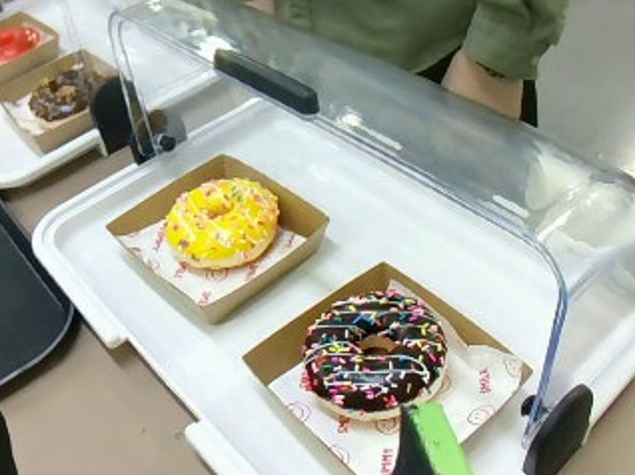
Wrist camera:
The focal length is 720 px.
- After a horizontal flip of the image, would the sprinkled chocolate donut at pixel <376, 350> sit on the right side of the yellow donut at pixel <220, 222>?
1: yes
2: no
- 2
- If the box drawn around the sprinkled chocolate donut at pixel <376, 350> is expanded until it covers the yellow donut at pixel <220, 222> too, which vertical edge of the box stays where it was, the left or right one?
1: right
2: left
- 1
